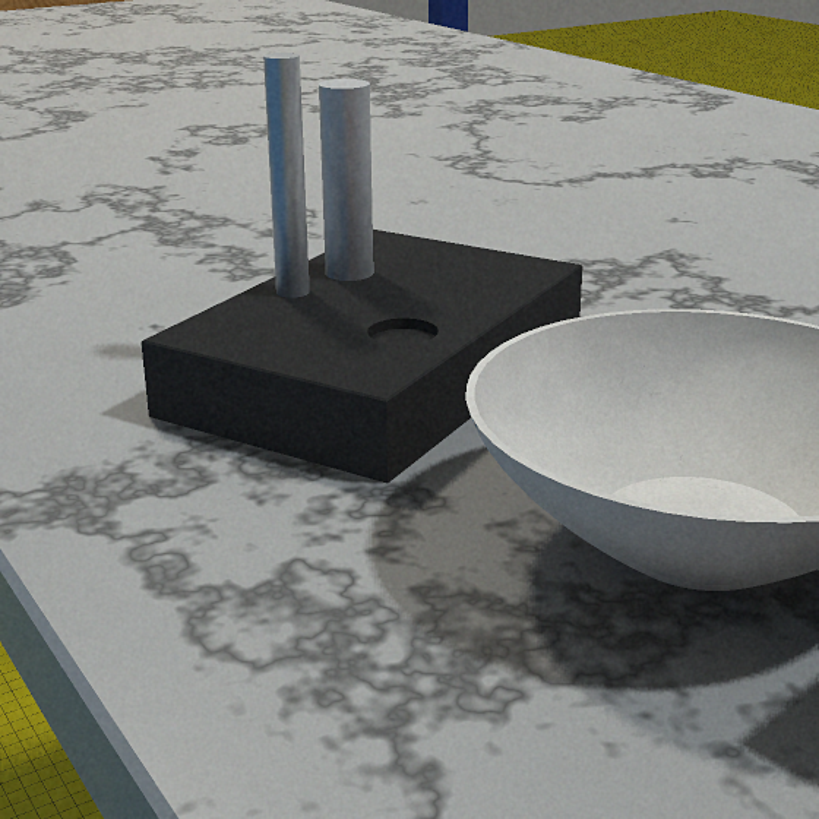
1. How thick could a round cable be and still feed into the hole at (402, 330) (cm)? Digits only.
1.9
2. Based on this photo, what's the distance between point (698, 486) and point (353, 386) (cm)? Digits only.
8.3
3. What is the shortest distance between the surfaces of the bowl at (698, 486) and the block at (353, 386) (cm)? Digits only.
2.6
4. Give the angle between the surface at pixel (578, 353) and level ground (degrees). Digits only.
57
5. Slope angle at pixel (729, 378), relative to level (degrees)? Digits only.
49
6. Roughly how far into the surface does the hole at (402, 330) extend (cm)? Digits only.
0.3
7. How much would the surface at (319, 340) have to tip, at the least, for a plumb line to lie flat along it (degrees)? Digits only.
90
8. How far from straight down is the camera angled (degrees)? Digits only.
65
